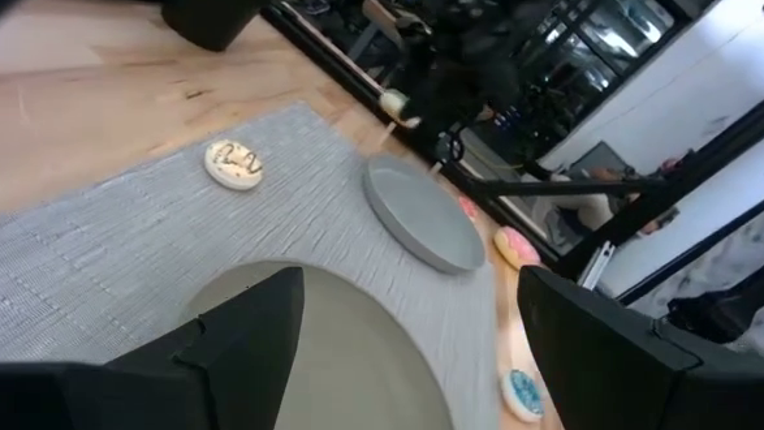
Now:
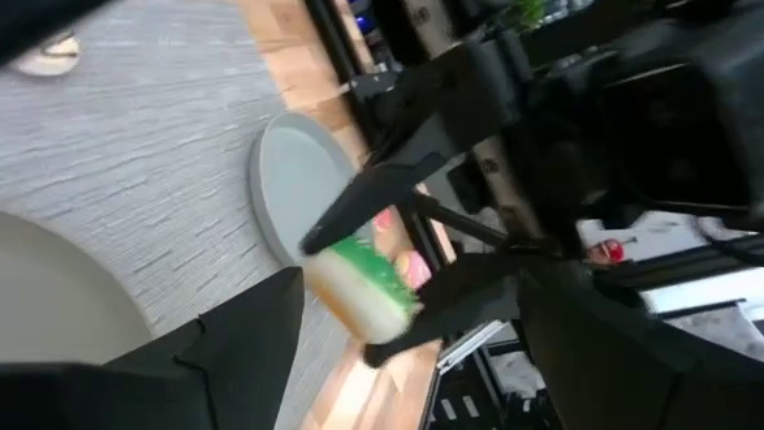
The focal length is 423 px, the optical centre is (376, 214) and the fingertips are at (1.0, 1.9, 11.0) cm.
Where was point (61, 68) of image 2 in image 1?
[258, 178]
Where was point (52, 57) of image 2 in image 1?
[254, 173]
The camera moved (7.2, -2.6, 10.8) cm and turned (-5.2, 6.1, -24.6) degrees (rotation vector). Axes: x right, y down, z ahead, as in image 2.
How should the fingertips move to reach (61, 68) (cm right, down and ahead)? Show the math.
Same point in image 1: (258, 178)
Lens distortion: small
Without the rotation = (258, 178) rotated by (5.2, -6.1, 24.6) degrees = (242, 80)
Parallax in x = 242 − 61 = 181 px
Pixels from centre = 242 − 376 = -134 px
Depth = (focal length × move right − pixels from centre × move ahead) / parallax = (423 × 7.2 − (-134) × 10.8) / 181 = (3045.6 − (-1447.2)) / 181 = 4492.8 / 181 = 24.8 cm
Right of the camera ≈ -18.7 cm
Down from the camera ≈ -8.7 cm
From the fingertips = (right, down, depth) − fingertips = (-18.7, -8.7, 24.8) − (1.0, 1.9, 11.0) = (-19.7, -10.6, 13.8) cm
Is that point where the fingertips would close? no
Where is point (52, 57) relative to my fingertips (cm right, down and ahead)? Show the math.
Same point in image 1: (254, 173)
Lens distortion: small
Without the rotation = (254, 173) rotated by (5.2, -6.1, 24.6) degrees = (241, 73)
Parallax in x = 241 − 52 = 189 px
Pixels from centre = 241 − 376 = -135 px
Depth = (focal length × move right − pixels from centre × move ahead) / parallax = (423 × 7.2 − (-135) × 10.8) / 189 = (3045.6 − (-1458)) / 189 = 4503.6 / 189 = 23.8 cm
Right of the camera ≈ -18.5 cm
Down from the camera ≈ -9.0 cm
From the fingertips = (right, down, depth) − fingertips = (-18.5, -9.0, 23.8) − (1.0, 1.9, 11.0) = (-19.5, -10.9, 12.8) cm
Is that point where the fingertips would close? no
